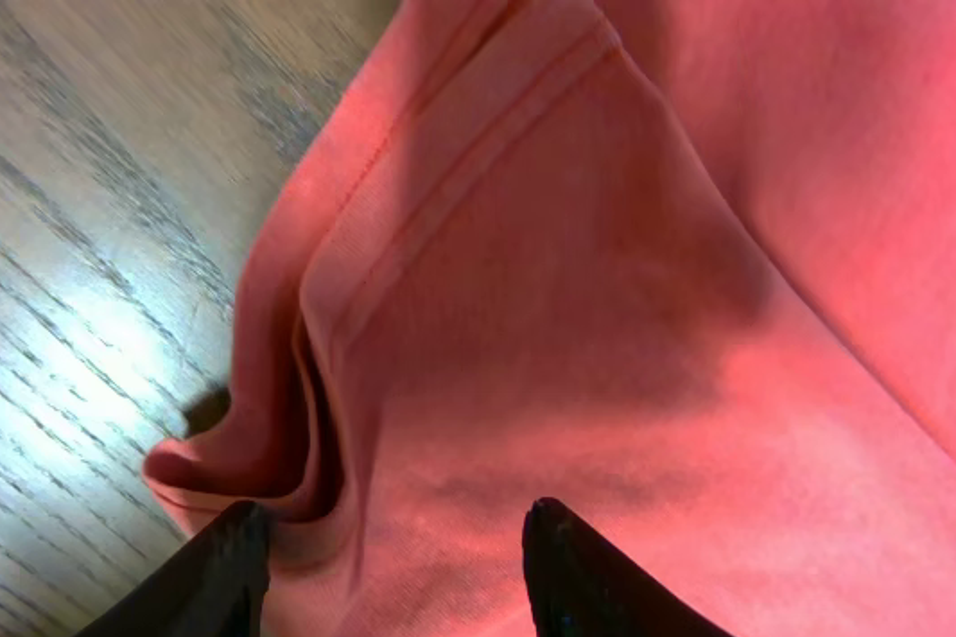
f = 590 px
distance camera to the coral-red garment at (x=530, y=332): 13 centimeters
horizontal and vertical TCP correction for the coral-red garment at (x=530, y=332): right 3 centimeters, up 1 centimeter
